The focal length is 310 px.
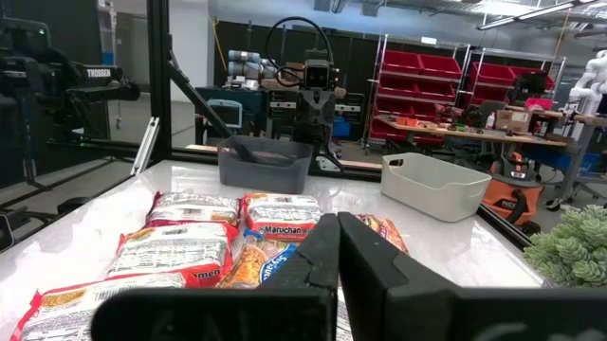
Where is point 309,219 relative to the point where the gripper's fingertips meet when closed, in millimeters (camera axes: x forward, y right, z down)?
(357, -2, 53)

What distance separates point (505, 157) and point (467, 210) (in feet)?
8.129

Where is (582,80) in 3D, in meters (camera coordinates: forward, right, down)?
(2.804, 2.581, -0.849)

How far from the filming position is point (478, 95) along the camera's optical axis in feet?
14.059

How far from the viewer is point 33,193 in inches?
93.66

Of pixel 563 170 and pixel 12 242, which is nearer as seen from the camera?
pixel 12 242

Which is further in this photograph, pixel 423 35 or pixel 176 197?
pixel 423 35

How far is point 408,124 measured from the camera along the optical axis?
3039mm

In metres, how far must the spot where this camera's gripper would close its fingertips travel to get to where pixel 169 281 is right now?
0.249

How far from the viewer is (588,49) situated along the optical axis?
4362 mm

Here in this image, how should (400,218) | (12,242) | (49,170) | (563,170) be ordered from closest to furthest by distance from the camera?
(12,242), (400,218), (49,170), (563,170)

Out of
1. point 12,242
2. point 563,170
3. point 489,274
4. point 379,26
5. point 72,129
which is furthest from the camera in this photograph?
point 379,26

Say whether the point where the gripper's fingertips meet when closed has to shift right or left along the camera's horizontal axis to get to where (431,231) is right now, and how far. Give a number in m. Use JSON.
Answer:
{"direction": "right", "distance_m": 0.213}

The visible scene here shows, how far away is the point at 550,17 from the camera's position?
4400mm

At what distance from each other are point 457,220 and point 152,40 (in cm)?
73.3

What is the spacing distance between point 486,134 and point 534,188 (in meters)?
0.738

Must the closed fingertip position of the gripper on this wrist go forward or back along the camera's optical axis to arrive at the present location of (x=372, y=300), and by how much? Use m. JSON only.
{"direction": "back", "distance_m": 0.043}

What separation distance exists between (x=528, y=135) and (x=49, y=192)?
4.514 metres

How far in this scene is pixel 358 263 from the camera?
75 millimetres

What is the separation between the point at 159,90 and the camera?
0.693 meters

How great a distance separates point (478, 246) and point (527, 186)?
7.826 feet

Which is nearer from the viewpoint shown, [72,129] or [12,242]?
[12,242]

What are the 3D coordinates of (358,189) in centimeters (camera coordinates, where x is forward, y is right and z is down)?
(70.0, 12.3, 4.0)

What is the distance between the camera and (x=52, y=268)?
33.9 centimetres

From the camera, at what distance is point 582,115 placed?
9.193 feet

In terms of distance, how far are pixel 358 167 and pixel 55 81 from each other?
2.331 ft

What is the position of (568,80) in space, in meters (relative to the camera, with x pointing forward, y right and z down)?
(4.374, 3.824, -1.339)
